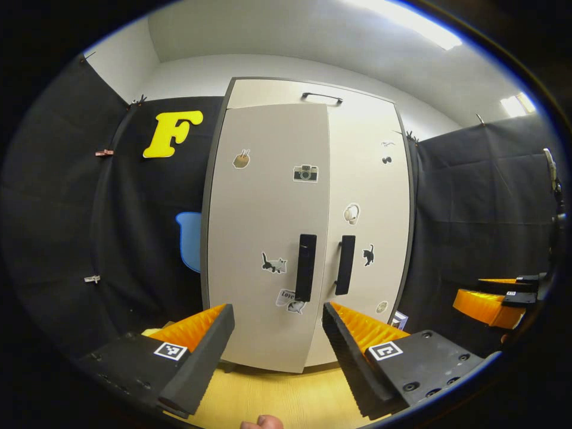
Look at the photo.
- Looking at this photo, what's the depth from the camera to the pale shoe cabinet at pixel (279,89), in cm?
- approximately 45.1 cm
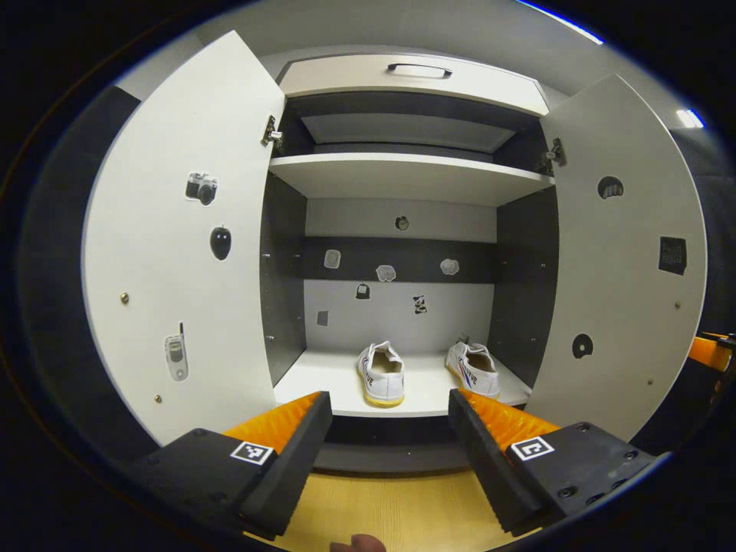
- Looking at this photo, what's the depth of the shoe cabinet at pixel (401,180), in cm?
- approximately 43.6 cm
